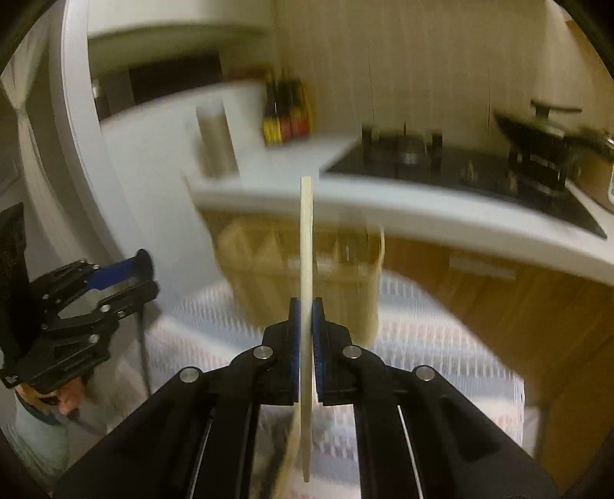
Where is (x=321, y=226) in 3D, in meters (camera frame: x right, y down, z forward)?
(0.017, -0.026, 0.265)

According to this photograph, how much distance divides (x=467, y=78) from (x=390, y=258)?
28.29 inches

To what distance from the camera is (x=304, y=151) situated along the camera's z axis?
658 mm

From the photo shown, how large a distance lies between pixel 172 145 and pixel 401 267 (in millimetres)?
598

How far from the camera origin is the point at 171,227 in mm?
541

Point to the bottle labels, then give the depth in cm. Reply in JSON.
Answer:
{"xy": [286, 119], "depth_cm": 71.0}

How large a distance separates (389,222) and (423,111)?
608mm

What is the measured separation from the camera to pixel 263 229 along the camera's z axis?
296 mm

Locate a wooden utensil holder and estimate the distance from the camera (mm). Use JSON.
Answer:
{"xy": [349, 297], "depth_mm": 224}

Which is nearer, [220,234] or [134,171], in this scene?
[134,171]

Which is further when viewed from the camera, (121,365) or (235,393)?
(121,365)

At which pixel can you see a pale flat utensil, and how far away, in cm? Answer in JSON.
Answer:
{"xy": [306, 246], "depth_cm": 12.4}

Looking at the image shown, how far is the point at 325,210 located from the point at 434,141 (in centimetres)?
38.3

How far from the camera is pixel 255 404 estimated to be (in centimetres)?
6.2

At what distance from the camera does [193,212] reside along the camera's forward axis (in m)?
0.596

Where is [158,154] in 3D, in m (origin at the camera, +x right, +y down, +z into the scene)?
(-0.357, -0.232, 0.455)

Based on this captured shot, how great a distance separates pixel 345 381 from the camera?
72 millimetres

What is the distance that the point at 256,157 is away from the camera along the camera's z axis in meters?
0.681

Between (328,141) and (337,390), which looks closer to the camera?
(337,390)

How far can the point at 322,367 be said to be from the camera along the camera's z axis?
78mm
